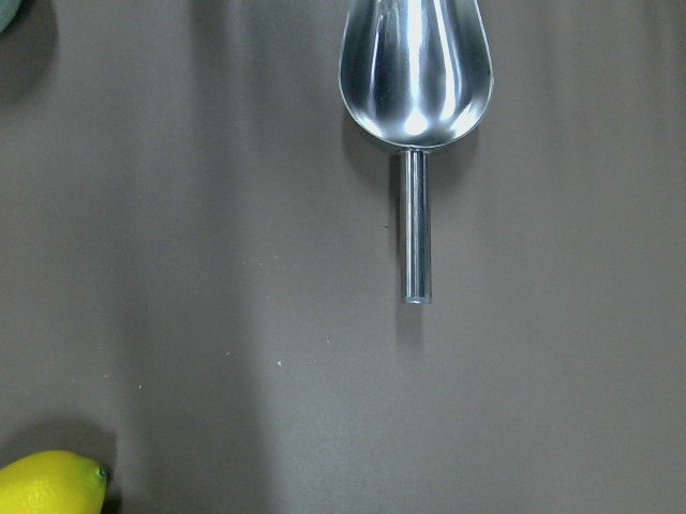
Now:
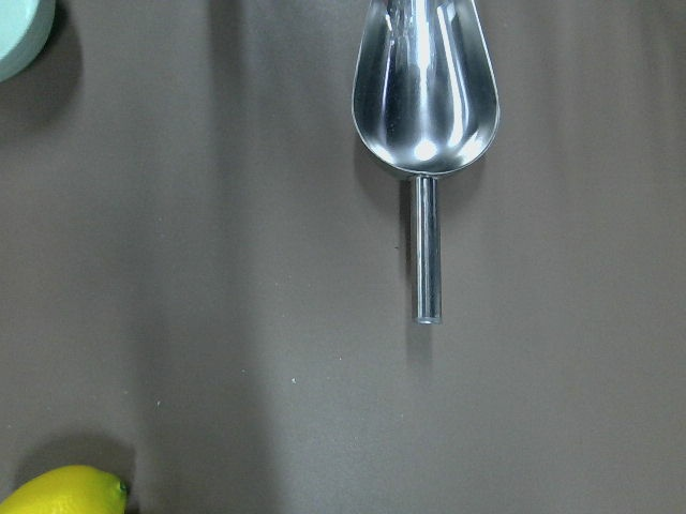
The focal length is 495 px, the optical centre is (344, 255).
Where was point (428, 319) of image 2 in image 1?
[417, 299]
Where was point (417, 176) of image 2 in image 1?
[407, 150]
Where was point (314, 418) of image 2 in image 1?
[301, 401]
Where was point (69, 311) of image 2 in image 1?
[46, 292]
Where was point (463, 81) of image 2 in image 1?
[456, 53]
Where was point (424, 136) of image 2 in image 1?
[415, 110]
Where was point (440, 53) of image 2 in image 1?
[432, 24]
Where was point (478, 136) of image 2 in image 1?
[471, 109]
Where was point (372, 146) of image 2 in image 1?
[360, 119]
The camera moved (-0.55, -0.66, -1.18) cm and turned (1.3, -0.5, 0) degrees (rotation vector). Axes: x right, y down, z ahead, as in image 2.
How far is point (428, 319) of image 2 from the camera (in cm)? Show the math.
Match in image 1: (417, 299)
Lens distortion: small
Corrected for the turn = (417, 299) rotated by (-1.3, 0.5, 0) degrees = (422, 310)
Disparity in y = 310 - 319 = -9 px, too small to triangulate
Depth ≈ 30.7 cm
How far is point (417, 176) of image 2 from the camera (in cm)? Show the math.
Match in image 1: (407, 150)
Lens distortion: small
Corrected for the turn = (407, 150) rotated by (-1.3, 0.5, 0) degrees = (411, 162)
Disparity in y = 162 - 176 = -14 px
Pixels from centre = 162 - 255 = -93 px
Depth = (focal length * move down - pixels from centre * move ahead) / disparity = (495 * (-0.66) - (-93) * (-1.18)) / (-14) = (-326.7 - 109.74) / (-14) = -436.44 / (-14) = 31.2 cm
